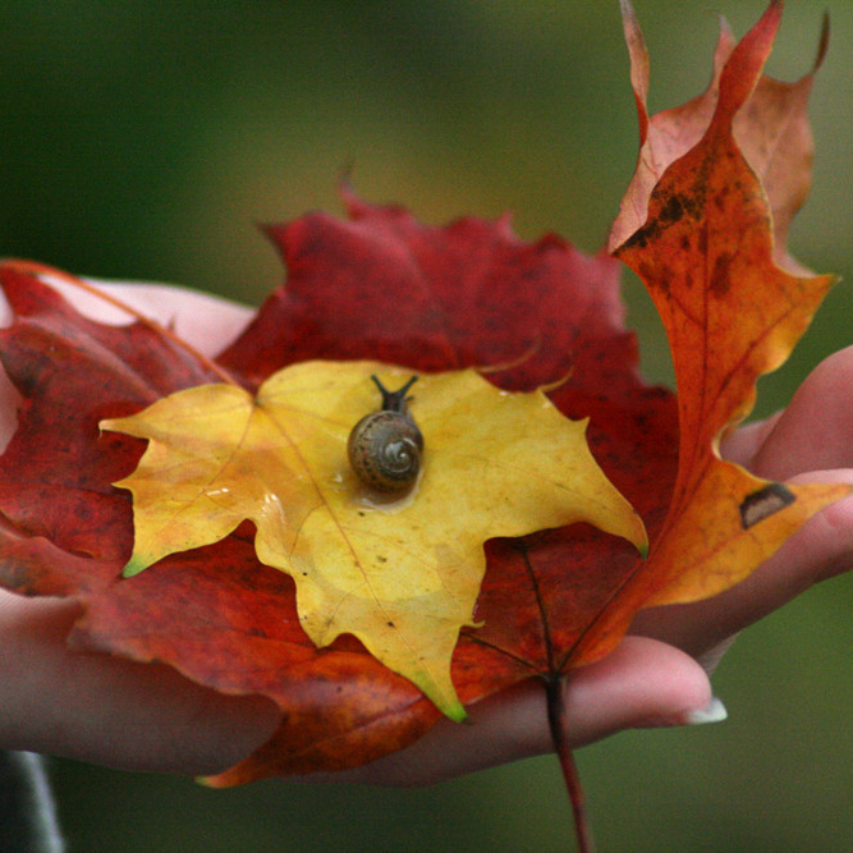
A straight line from the snail shell at column 388, row 444 to the leaf stem at column 114, row 302 would be 5.7 cm long.
The camera sees the spot at pixel column 554, row 733 at a depth of 17.5 cm.
Comparing the leaf stem at column 114, row 302 with the yellow maple leaf at column 354, row 523, the nearer to the camera is the yellow maple leaf.
The snail shell at column 388, row 444 sits 20.0 cm from the camera.
Taking the spot at pixel column 212, row 493 as the reference, the spot at pixel column 498, row 336 is farther away by 5.3 cm.
The spot at pixel column 498, row 336 lies at a distance from the yellow maple leaf at column 354, row 523 of about 6.4 cm.
The camera sees the spot at pixel column 748, row 530 at a depth of 16.4 cm.
